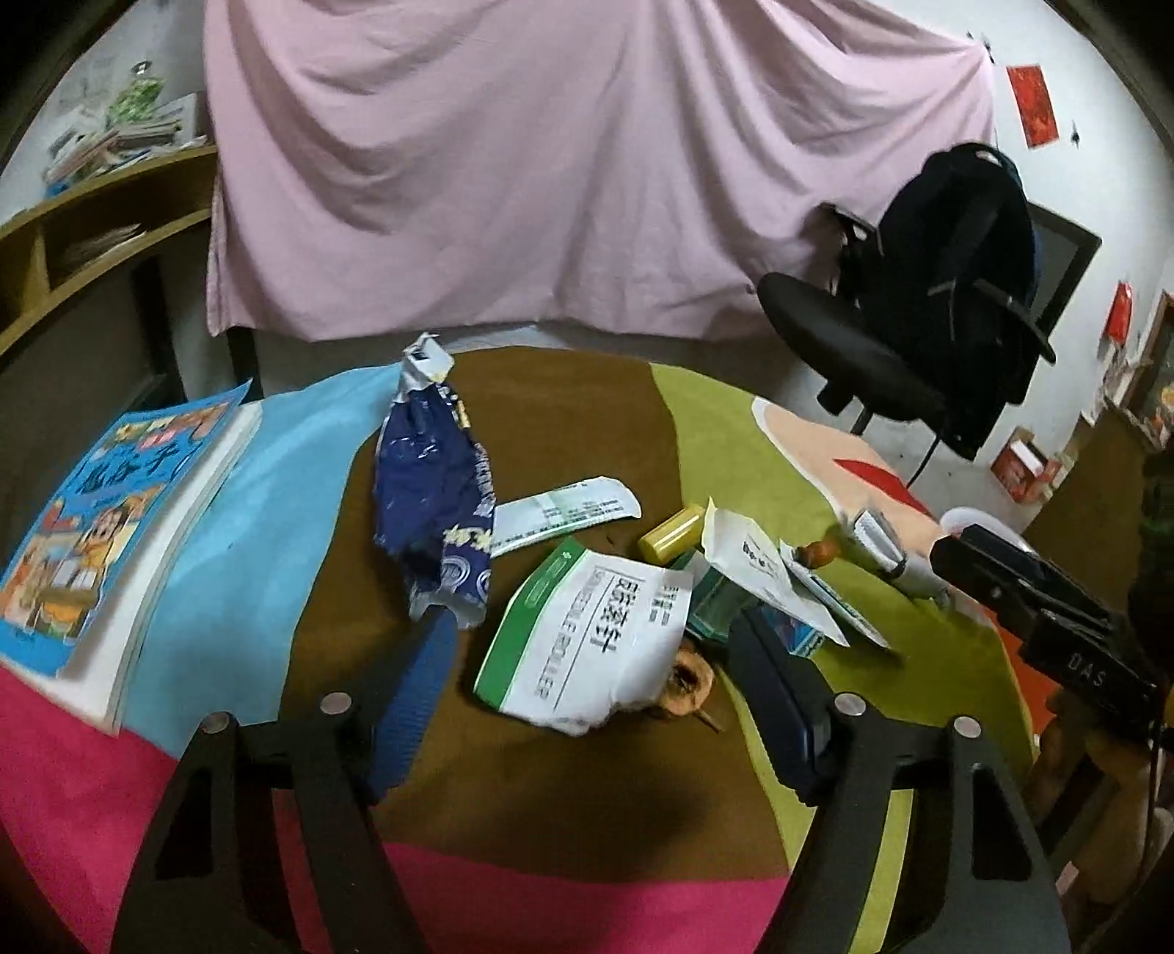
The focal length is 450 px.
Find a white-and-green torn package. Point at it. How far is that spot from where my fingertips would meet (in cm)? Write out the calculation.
Where the fingertips would meet: at (588, 612), depth: about 13.1 cm
White-and-green torn package: at (594, 646), depth: about 12.1 cm
Ahead = object depth - fingertip depth = 12.1 - 13.1 = -1.0 cm
Right of the fingertips: about 0.2 cm
Down from the fingertips: about 0.8 cm
Straight-line distance = sqrt(ahead^2 + right^2 + down^2) = sqrt((-1.0)^2 + 0.2^2 + 0.8^2) = 1.3 cm
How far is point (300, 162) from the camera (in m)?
0.53
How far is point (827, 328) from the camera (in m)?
0.61
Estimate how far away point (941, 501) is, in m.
1.25
